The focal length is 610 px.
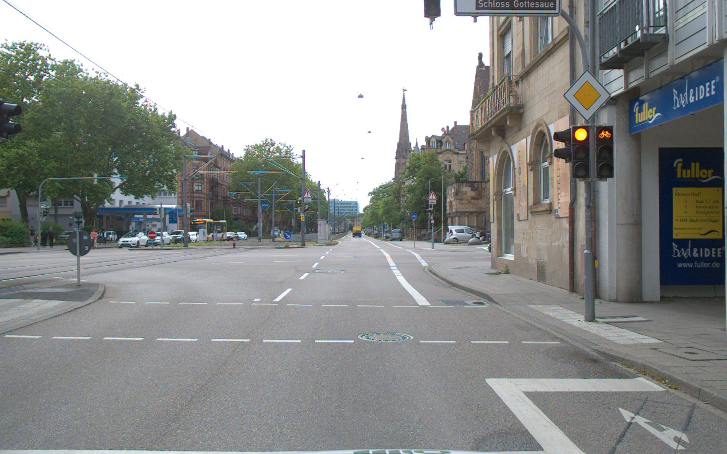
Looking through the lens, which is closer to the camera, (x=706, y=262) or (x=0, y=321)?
(x=0, y=321)

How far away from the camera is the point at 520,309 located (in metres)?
11.6

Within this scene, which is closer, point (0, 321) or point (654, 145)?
point (0, 321)

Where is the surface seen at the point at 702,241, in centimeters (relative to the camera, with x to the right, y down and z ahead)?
(672, 35, 1235)

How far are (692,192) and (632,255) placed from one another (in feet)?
5.90

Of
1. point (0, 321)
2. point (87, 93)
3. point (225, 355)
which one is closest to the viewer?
point (225, 355)

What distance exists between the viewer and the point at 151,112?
74.0 metres

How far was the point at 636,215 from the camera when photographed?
12.1m

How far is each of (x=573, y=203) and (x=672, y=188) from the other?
2.02 meters

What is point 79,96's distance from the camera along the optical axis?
64372 mm

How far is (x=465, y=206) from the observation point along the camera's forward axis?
237 ft

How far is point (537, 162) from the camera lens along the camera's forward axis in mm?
16735

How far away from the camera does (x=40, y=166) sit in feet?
210

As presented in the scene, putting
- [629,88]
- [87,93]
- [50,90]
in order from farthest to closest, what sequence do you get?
[50,90] > [87,93] > [629,88]

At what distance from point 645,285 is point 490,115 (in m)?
9.10

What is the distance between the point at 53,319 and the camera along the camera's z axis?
31.2 feet

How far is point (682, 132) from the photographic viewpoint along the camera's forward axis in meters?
12.3

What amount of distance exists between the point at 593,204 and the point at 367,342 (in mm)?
6882

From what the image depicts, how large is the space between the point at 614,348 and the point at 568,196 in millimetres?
6969

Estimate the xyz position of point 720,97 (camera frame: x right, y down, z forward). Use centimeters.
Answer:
(526, -180, 916)

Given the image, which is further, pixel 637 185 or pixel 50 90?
pixel 50 90

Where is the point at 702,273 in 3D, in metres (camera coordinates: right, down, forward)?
(6.72, 0.97, 12.35)

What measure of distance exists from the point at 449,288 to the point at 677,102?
25.2 feet
